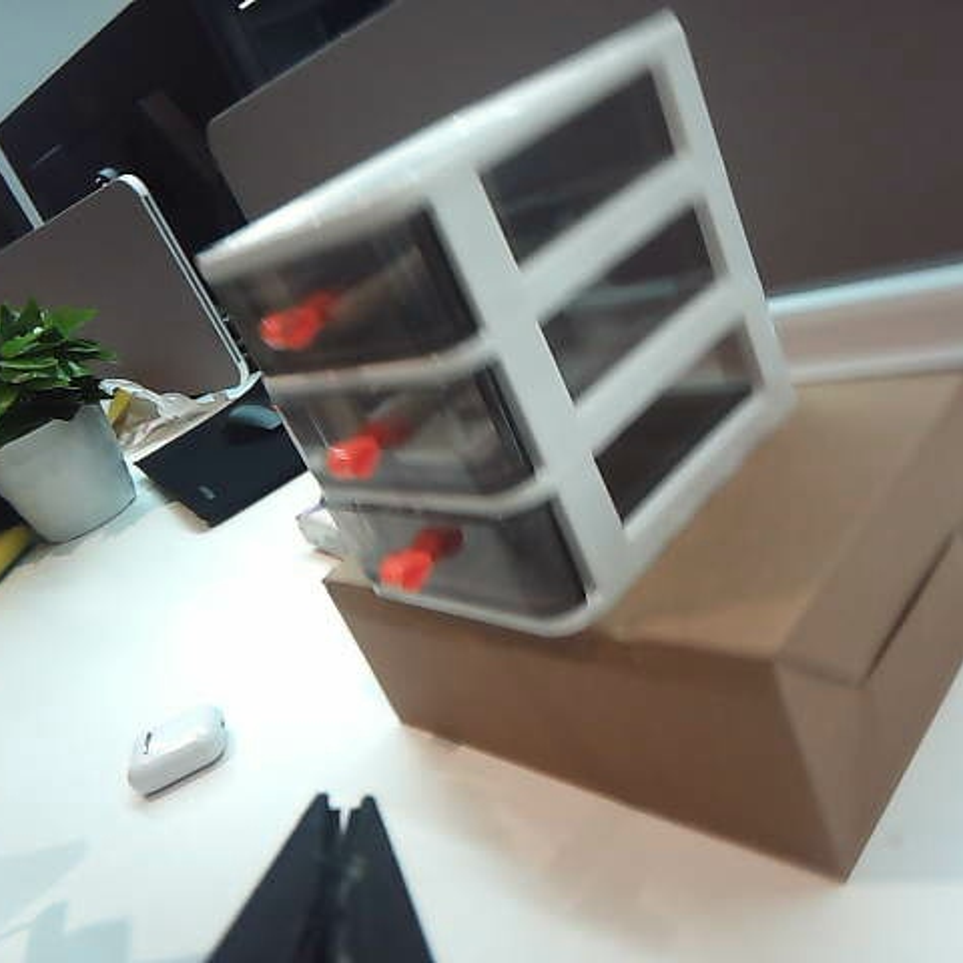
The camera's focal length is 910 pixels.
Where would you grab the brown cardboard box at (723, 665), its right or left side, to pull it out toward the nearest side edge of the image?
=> right
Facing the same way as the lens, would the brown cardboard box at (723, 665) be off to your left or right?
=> right
